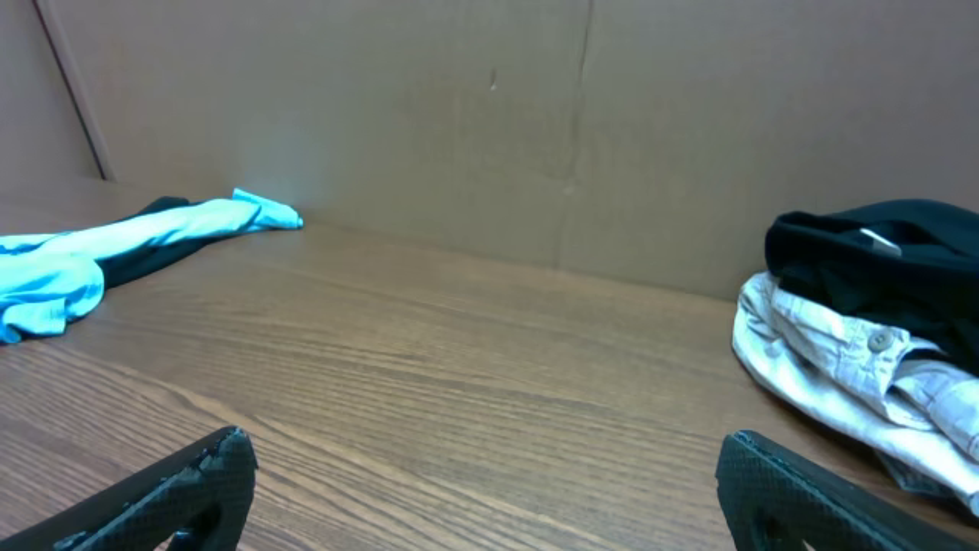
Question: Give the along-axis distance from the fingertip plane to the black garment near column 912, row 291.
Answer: around 22.8 centimetres

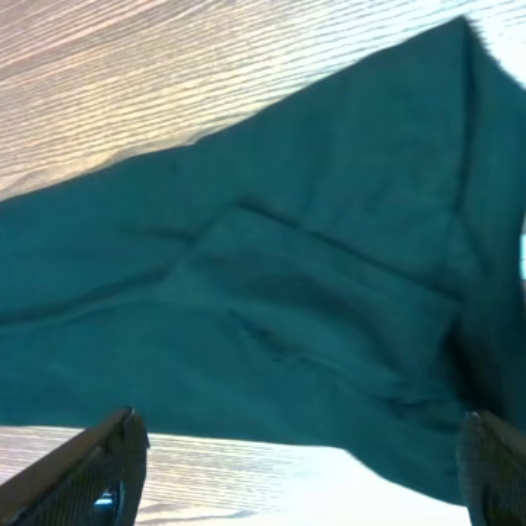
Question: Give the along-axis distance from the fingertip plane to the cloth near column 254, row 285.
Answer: around 20.6 centimetres

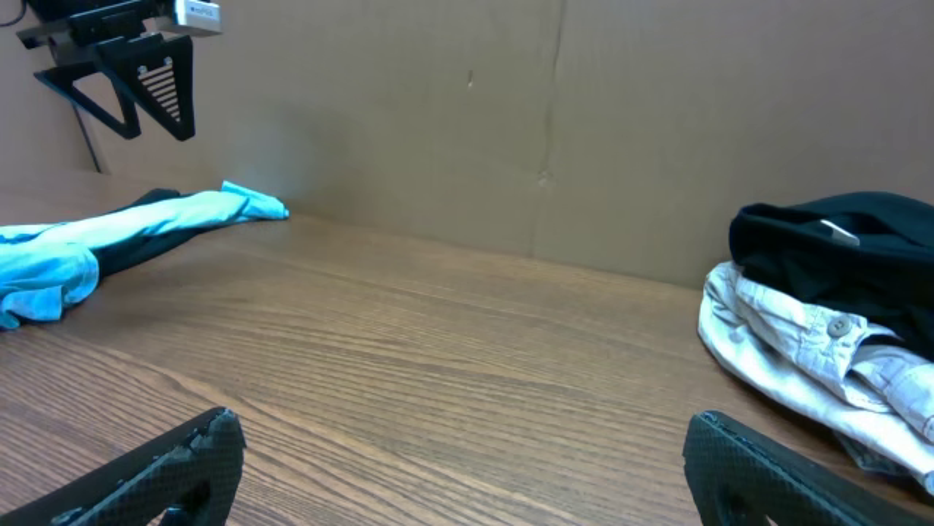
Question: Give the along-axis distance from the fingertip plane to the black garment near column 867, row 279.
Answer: around 22.9 centimetres

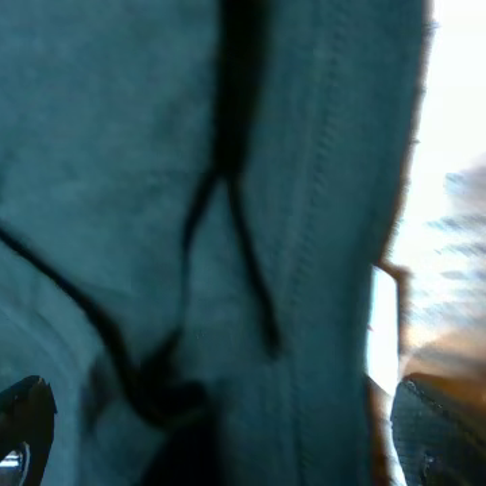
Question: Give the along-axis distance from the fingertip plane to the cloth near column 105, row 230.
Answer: around 3.7 centimetres

